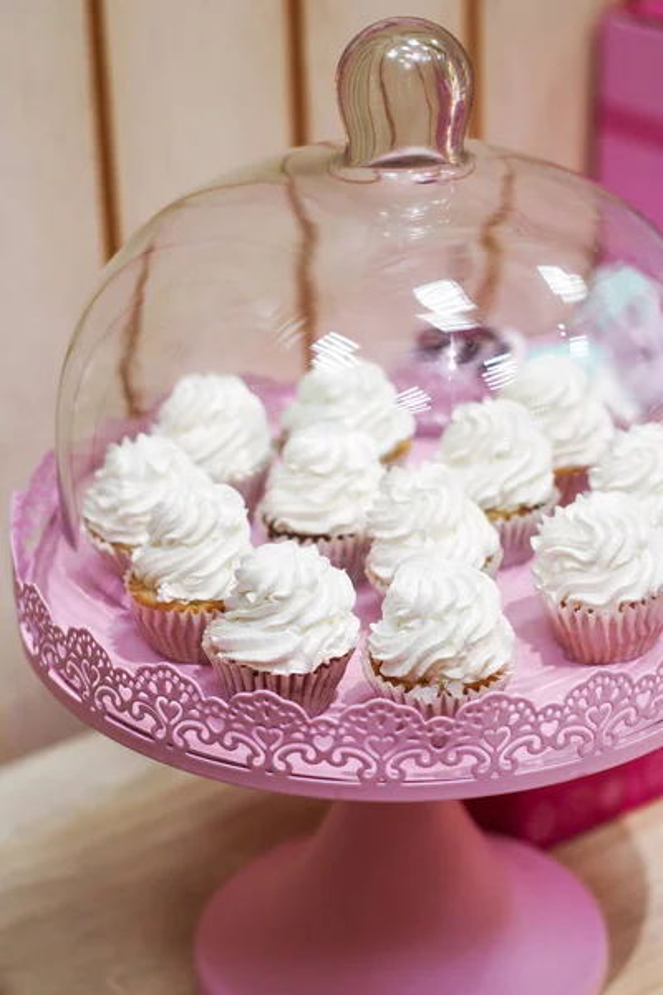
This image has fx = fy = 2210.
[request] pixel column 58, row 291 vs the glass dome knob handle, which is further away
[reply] Pixel column 58, row 291 lies farther out.
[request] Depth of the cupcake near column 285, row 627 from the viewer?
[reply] It's about 34.1 inches away.
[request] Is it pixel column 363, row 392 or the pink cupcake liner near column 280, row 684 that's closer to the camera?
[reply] The pink cupcake liner near column 280, row 684 sits closer.
